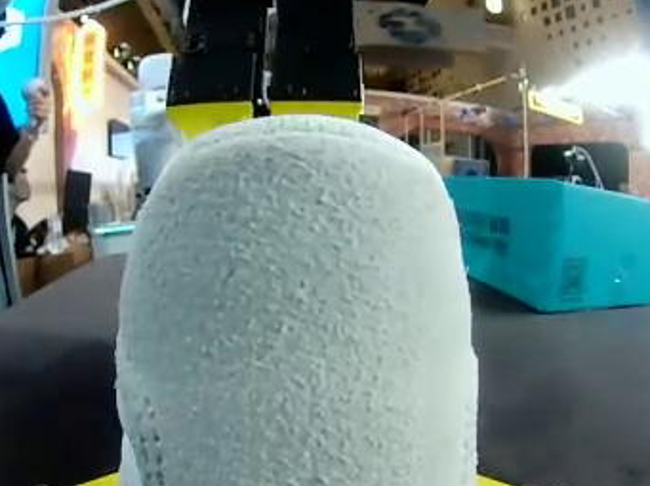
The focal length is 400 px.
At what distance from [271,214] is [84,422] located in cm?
20.3

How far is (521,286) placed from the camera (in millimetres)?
420

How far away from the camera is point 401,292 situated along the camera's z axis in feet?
0.208

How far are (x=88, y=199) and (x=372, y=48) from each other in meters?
5.553

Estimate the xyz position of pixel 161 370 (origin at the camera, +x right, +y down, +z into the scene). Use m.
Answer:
(-0.026, 0.019, 0.057)

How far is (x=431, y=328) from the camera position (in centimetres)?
6.4

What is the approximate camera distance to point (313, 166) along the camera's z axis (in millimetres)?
65

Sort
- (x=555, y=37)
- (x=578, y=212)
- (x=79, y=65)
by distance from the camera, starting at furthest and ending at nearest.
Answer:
(x=555, y=37) > (x=79, y=65) > (x=578, y=212)

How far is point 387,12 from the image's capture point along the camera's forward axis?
5693 mm

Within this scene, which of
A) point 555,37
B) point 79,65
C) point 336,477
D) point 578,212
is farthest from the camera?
point 555,37

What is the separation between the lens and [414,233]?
0.068 m

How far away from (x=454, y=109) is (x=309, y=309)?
6962 mm

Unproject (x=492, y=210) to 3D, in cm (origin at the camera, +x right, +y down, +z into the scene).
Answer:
(21.2, -4.8, 48.0)

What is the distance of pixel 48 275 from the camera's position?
5.062 feet

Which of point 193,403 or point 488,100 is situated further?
point 488,100

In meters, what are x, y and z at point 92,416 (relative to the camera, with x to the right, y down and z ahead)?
(-0.136, 0.096, 0.189)

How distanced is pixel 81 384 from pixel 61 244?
1.797 meters

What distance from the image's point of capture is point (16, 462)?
0.446ft

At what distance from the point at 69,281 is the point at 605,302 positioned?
0.771 meters

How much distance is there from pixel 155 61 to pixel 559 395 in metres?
2.199

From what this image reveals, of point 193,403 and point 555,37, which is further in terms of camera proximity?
point 555,37

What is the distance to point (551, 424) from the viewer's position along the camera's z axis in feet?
0.604
